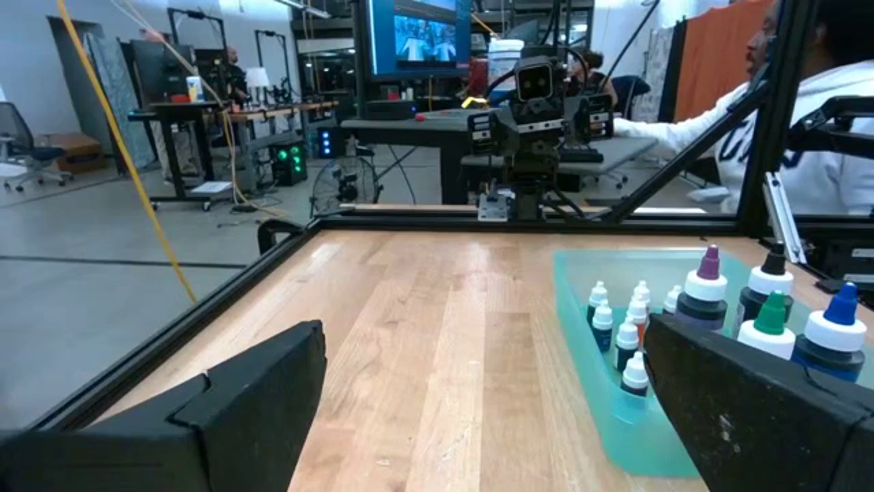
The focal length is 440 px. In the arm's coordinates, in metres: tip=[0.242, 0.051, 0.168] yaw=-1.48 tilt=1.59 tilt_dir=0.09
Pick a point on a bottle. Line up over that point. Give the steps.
Bottle: pixel (829, 343)
Spot straight below the gripper: below the picture
Error right in the picture ~ 0.222 m
Error up in the picture ~ 0.137 m
Picture right, in the arm's axes = (cos(yaw), sin(yaw)) = (cos(-1.48), sin(-1.48)) = (0.091, -0.996)
Picture up, in the arm's axes = (-sin(yaw), cos(yaw)) = (0.996, 0.091)
Move = error right * picture right + error up * picture up = 0.222 * (0.091, -0.996) + 0.137 * (0.996, 0.091) = (0.157, -0.209) m
New position = tip + move = (0.242, 0.051) + (0.157, -0.209) = (0.399, -0.158) m
Length of the move = sqrt(0.157**2 + (-0.209)**2) = 0.261 m
Lined up before the move (within 0.02 m)? 0.261 >= 0.02, so no
